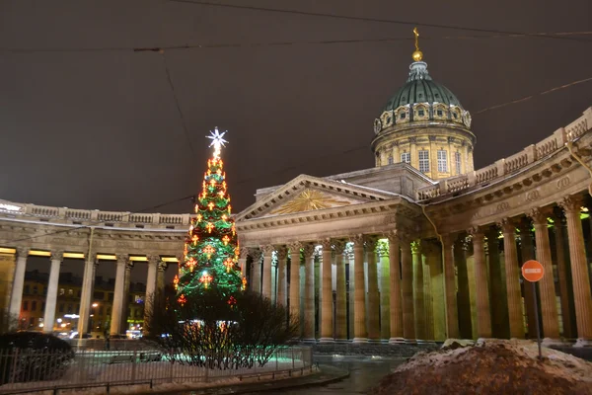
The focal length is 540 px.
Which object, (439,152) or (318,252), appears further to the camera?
(439,152)

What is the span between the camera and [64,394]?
15234 millimetres

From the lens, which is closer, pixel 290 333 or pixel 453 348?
pixel 453 348

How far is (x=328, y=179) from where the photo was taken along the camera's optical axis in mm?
43000

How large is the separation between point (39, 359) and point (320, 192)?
2946 centimetres

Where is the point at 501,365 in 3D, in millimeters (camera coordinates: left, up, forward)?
(-4750, -3885, 12531)

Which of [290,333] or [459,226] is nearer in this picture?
[290,333]

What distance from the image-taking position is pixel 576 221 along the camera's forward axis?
89.5 feet

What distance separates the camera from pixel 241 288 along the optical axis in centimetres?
3081

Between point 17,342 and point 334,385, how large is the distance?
11229mm

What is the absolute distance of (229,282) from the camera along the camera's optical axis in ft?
98.6

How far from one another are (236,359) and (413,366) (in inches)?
387

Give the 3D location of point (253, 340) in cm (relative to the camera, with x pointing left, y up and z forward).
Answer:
(181, -602, 2292)

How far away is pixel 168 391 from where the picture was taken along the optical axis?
1731 centimetres

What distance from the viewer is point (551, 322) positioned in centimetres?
2905

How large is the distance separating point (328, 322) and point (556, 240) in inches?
709

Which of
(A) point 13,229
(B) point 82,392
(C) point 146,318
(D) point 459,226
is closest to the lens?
(B) point 82,392

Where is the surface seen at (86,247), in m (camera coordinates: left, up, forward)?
(19.83, -4.71, 51.31)

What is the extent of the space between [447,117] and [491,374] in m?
57.8

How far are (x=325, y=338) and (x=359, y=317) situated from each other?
3.25m

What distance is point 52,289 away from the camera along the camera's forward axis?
48750mm

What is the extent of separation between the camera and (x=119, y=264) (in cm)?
5191

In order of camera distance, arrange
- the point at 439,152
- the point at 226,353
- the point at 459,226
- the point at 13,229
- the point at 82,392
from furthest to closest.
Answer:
the point at 439,152, the point at 13,229, the point at 459,226, the point at 226,353, the point at 82,392
